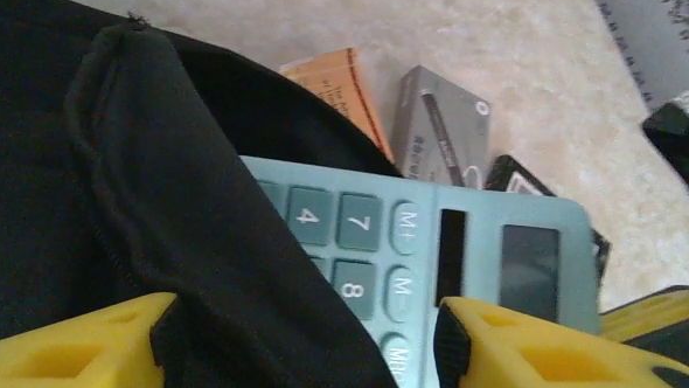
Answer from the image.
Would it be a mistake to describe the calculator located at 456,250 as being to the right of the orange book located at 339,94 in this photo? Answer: No.
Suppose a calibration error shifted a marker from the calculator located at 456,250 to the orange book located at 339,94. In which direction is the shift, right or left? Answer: Left.
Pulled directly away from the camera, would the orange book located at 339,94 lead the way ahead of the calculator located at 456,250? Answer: Yes.
